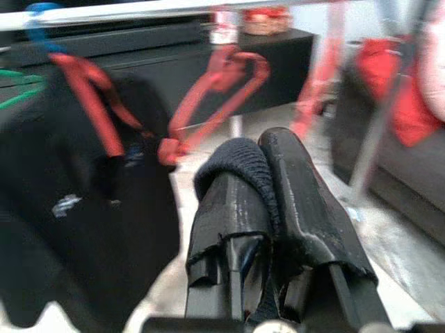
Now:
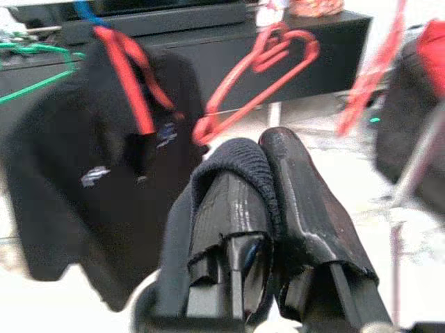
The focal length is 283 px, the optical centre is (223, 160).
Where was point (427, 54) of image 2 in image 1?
[367, 67]
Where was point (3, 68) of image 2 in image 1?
out of view
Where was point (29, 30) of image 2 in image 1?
out of view
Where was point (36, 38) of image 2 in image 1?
out of view
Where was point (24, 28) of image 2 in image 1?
out of view
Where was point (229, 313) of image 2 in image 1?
on the gripper
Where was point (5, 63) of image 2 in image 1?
out of view
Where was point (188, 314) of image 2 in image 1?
on the gripper
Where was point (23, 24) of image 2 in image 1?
out of view
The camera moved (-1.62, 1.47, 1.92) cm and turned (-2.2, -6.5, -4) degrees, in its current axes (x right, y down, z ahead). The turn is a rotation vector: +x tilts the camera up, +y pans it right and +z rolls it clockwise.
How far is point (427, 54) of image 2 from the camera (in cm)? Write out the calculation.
Same point in image 1: (367, 67)
Lens distortion: small
Corrected for the turn = (367, 67) rotated by (2.2, 6.5, 4) degrees = (420, 60)
Disparity in x = 420 - 427 = -7 px, too small to triangulate
Depth ≈ 84.0 cm
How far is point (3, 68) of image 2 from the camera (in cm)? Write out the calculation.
Same point in image 1: out of view, so can't triangulate
Depth ≈ 95.7 cm
